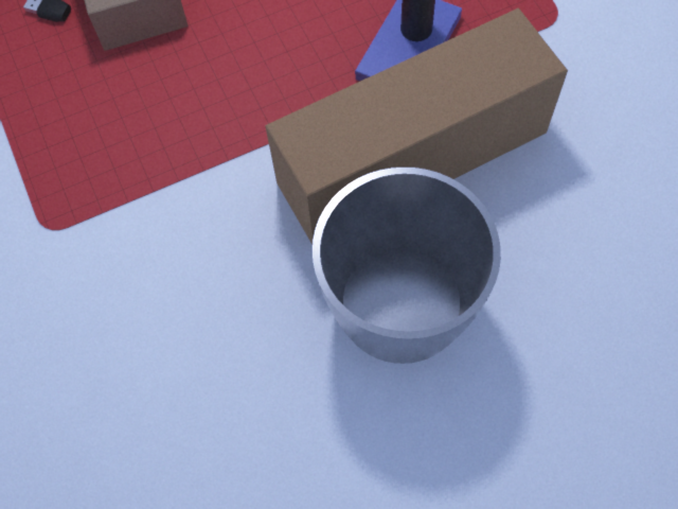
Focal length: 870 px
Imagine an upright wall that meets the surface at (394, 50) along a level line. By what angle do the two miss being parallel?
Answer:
approx. 90°
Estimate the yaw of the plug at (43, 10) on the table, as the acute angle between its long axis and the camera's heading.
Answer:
approx. 67°
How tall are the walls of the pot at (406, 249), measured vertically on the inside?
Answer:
approx. 7.7 centimeters
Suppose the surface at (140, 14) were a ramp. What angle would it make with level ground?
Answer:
approx. 90°
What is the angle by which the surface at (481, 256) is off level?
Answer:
approx. 83°
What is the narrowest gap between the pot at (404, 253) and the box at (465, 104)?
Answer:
approx. 0.9 centimeters
